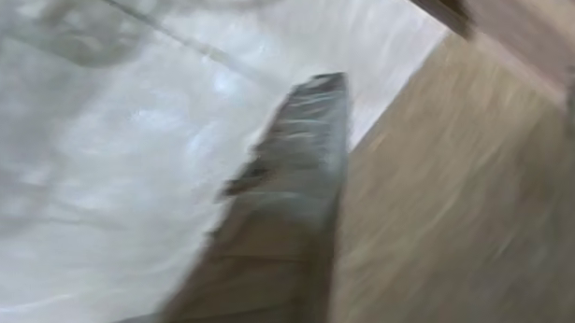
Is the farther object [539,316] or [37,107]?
[37,107]

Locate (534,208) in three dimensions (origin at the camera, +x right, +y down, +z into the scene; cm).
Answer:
(20.8, 4.1, 47.7)

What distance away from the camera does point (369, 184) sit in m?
0.723

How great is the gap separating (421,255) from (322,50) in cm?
25.9

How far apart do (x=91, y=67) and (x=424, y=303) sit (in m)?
0.420

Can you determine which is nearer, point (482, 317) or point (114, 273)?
point (482, 317)

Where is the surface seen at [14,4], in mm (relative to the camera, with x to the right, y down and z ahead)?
(-254, -151, 624)

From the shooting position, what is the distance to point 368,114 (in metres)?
0.750

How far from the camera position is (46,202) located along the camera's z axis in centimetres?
77.4

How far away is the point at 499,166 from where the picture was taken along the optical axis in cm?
53.2

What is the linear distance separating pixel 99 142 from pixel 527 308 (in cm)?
50.4

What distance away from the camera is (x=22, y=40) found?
64.6cm

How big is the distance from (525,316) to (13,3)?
550 mm

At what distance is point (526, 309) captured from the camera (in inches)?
17.64

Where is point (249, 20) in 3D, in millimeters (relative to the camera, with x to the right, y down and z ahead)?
(-38, -152, 654)

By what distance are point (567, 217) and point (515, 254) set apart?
5.7 centimetres

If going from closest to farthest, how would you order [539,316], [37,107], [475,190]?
[539,316], [475,190], [37,107]

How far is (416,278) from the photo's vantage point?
1.914ft

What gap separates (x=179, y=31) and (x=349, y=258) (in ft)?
1.038

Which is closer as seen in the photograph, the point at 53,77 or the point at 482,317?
the point at 482,317

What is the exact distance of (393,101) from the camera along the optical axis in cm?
73.9

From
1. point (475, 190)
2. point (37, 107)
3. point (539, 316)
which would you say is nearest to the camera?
point (539, 316)

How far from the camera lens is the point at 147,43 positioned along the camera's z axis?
2.168 ft
